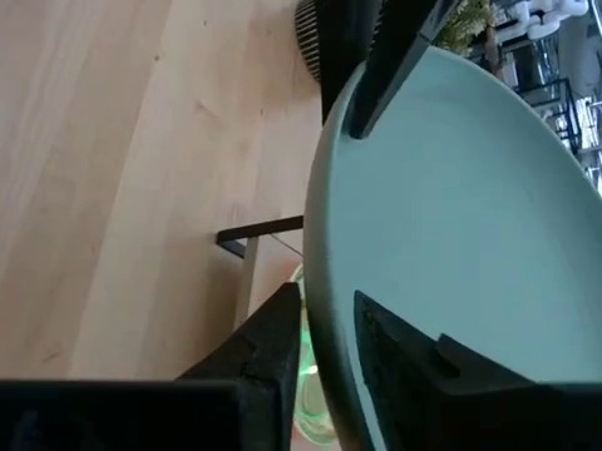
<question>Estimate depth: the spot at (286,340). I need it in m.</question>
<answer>approximately 0.073m</answer>
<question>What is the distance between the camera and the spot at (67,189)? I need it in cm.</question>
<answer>approximately 23.1cm</answer>
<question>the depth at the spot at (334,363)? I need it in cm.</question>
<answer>approximately 8.6cm</answer>
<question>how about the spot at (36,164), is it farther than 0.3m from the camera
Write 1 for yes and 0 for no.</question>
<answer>0</answer>
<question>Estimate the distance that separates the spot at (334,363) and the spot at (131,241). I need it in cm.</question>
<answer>approximately 21.4cm</answer>
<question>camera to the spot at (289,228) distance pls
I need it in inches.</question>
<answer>approximately 12.0in</answer>
